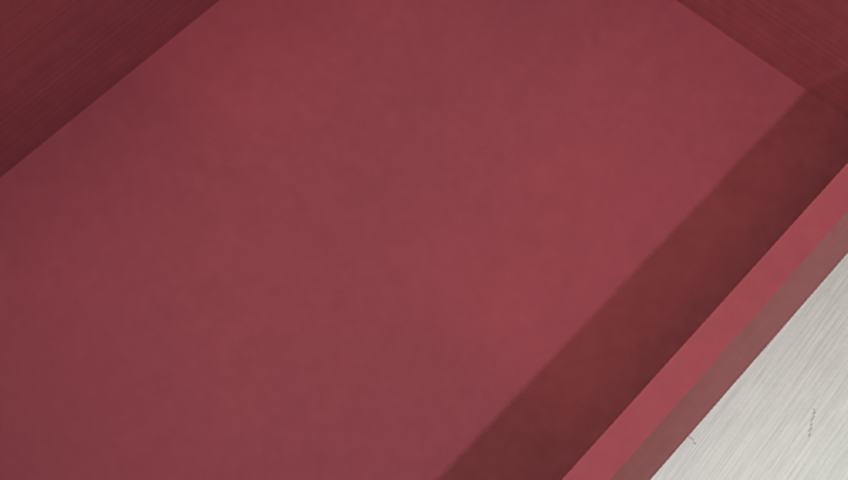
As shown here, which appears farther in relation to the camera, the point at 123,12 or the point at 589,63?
the point at 589,63

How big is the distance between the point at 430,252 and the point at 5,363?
0.347ft

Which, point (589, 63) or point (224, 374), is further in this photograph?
point (589, 63)

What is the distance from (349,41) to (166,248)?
77 millimetres

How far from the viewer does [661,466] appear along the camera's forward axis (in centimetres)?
31.7

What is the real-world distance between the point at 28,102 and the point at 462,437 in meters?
0.135

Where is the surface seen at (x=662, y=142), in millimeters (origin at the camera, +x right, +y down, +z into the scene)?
(62, -25, 356)

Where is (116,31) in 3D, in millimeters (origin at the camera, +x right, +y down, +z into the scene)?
(-78, -53, 347)

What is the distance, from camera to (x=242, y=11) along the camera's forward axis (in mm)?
374

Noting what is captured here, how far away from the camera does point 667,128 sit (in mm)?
358

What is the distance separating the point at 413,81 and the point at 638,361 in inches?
3.81

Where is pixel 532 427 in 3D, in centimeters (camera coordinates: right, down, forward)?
(2.5, 4.4, 31.9)

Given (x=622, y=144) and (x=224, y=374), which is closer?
(x=224, y=374)

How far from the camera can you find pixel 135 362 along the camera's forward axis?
32.6 centimetres

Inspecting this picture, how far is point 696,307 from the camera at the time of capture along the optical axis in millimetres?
334

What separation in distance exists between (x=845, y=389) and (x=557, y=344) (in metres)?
0.070

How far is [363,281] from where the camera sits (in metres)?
0.336

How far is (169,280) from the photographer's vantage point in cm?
33.6

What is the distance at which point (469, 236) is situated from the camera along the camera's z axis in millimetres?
342

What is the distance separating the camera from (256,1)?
375 millimetres

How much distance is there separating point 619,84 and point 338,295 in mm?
96
